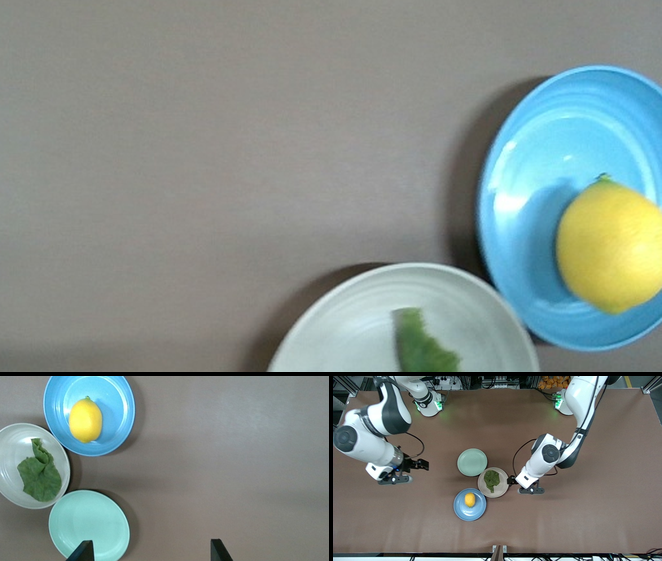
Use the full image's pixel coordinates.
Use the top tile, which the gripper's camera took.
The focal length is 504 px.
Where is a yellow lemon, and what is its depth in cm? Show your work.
Position in the image: (615, 246)
Edges: (583, 301), (645, 198)
Apparent size = √((645 - 583)² + (301 - 198)²) = 120 px
Physical size ≈ 7.6 cm
Distance = focal length · physical size / apparent size = 504 · 7.6 / 120 = 31.9 cm
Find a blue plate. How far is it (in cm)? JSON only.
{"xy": [525, 183], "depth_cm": 35.2}
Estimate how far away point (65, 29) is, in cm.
27.6
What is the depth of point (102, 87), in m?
0.282
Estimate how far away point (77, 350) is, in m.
0.284
